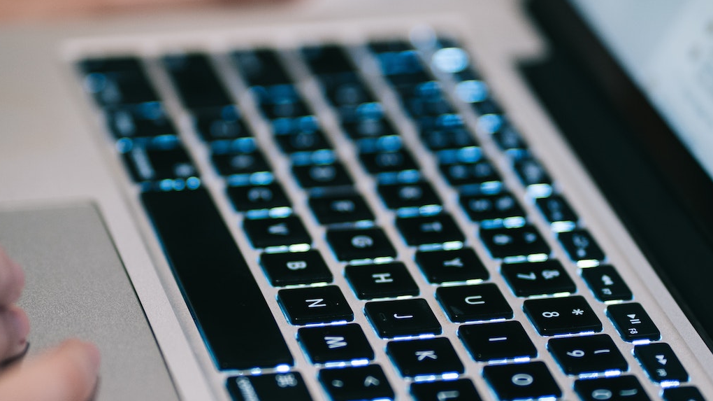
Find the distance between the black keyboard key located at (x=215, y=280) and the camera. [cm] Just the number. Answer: 59.9
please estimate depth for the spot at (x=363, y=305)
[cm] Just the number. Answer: 59.7
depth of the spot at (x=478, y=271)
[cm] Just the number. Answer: 61.7
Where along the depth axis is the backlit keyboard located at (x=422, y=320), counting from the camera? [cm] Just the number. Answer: 59.2
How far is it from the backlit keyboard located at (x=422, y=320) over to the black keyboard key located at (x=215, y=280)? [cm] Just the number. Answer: 7.1
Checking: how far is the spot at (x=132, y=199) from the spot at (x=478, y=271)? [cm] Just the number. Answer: 12.7
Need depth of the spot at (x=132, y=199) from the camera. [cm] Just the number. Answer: 64.1
